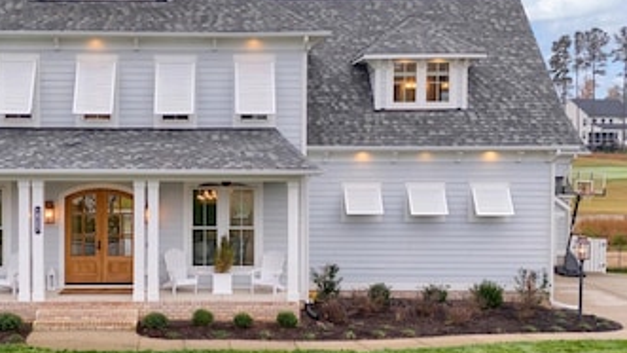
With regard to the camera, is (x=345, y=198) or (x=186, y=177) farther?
(x=345, y=198)

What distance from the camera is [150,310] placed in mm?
14626

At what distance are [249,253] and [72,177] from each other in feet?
15.6

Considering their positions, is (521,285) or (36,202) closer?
(36,202)

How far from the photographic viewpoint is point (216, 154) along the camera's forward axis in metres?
15.6

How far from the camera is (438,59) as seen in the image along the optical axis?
19.0 m

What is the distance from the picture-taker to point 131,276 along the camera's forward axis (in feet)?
53.1

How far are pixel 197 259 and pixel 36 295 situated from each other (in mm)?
3907

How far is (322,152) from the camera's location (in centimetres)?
1815

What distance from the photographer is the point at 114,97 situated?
16.4m

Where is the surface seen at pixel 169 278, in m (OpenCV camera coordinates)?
(-3.46, 2.43, 16.24)

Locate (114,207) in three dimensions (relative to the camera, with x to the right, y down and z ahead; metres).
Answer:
(-4.81, 0.75, 16.25)

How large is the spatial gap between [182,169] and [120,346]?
3.98 metres

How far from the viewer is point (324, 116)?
18749 millimetres

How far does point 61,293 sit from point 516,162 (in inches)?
468

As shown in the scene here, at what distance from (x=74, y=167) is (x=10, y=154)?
5.54 ft

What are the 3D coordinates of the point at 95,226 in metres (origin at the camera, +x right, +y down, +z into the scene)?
(-5.27, 1.21, 16.21)

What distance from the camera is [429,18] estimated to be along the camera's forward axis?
21.6 metres

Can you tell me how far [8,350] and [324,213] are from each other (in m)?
8.68

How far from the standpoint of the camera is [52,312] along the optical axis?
14.1 meters

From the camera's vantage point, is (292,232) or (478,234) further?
(478,234)
